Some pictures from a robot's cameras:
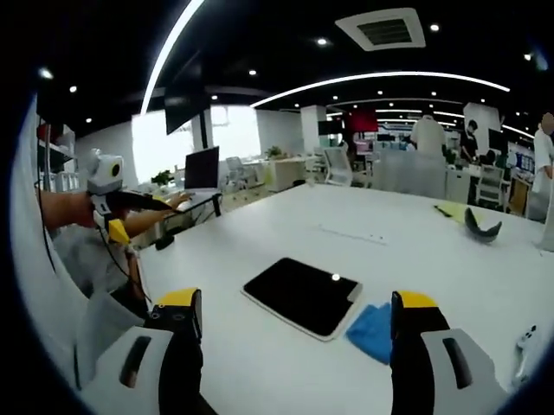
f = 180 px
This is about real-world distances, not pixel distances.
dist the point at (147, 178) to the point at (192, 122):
1.86 meters
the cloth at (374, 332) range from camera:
0.22 meters
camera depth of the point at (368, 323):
0.25 meters
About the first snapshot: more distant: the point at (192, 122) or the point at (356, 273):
the point at (192, 122)
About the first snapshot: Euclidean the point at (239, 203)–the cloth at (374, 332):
3.66 meters
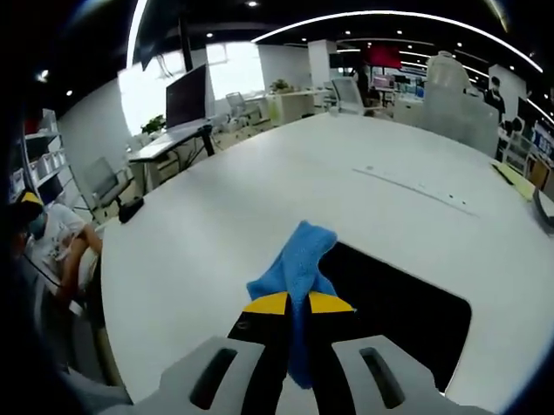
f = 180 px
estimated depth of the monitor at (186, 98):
0.58 meters
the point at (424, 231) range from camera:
0.21 meters
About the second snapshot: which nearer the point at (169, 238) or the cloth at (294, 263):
the cloth at (294, 263)
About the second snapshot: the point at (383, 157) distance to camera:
0.41 meters
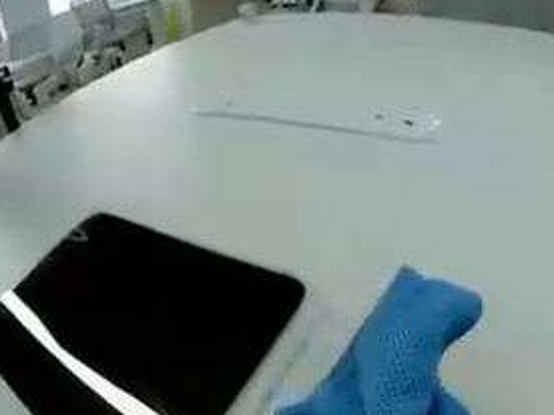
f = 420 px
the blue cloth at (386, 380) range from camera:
0.11 meters
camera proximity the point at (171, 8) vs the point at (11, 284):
the point at (11, 284)
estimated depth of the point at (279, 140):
0.41 meters
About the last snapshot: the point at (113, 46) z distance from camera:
3.86 meters
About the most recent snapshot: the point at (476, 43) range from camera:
0.65 meters
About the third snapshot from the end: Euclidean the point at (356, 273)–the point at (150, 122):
4.90 meters
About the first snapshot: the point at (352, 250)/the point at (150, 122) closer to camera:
the point at (352, 250)
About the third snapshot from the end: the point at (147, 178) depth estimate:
3.24 meters
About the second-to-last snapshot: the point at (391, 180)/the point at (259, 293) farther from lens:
the point at (391, 180)
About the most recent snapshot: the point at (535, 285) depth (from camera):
0.21 meters
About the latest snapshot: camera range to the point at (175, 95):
0.61 meters
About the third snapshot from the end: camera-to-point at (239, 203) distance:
3.67 meters
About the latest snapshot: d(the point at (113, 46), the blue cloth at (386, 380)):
4.45 meters
